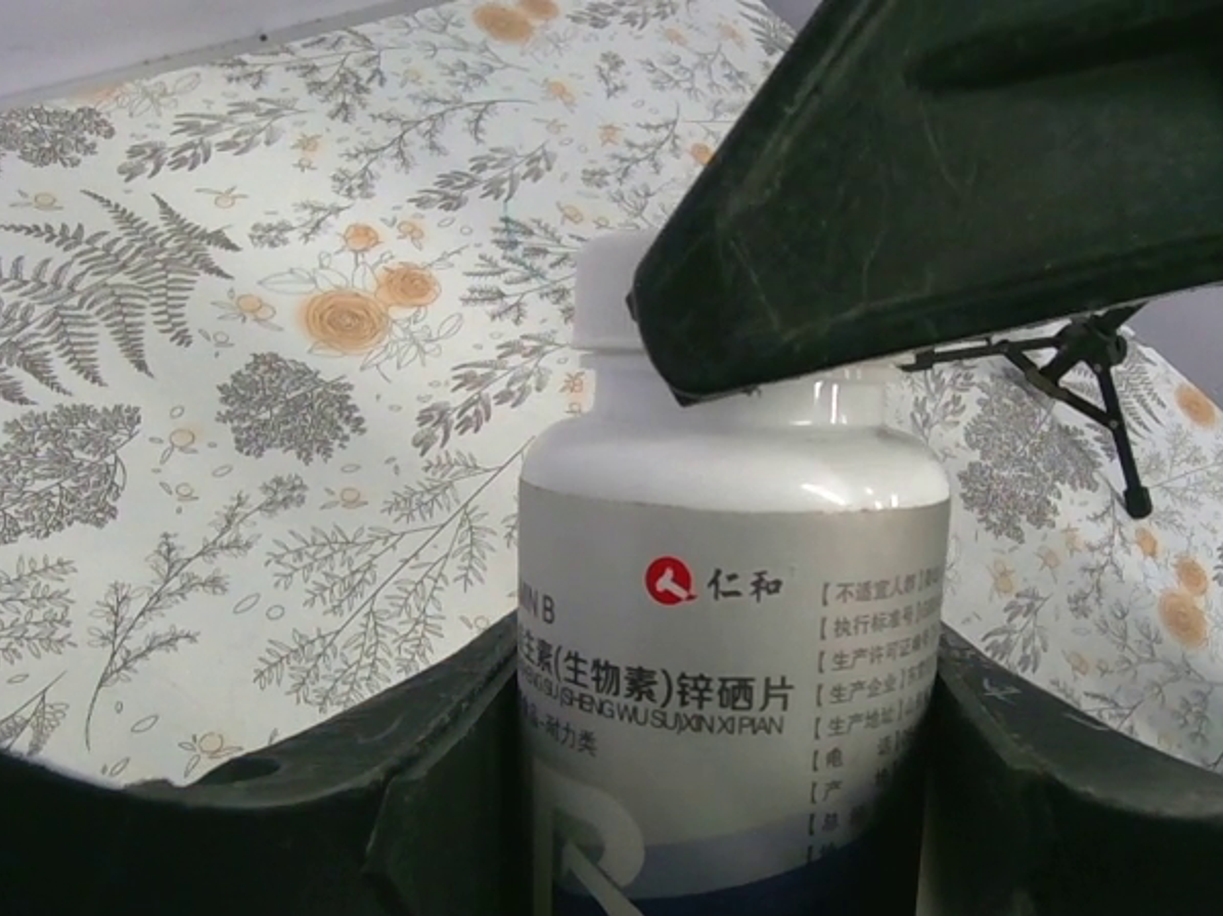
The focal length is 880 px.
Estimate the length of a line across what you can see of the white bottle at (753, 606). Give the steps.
True span ≈ 4.6 cm
Opposite edges: (518, 606), (939, 606)
Span in the image = 939 − 518 = 421 px
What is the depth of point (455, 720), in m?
0.09
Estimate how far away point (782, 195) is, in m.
0.08
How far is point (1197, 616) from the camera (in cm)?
57.8
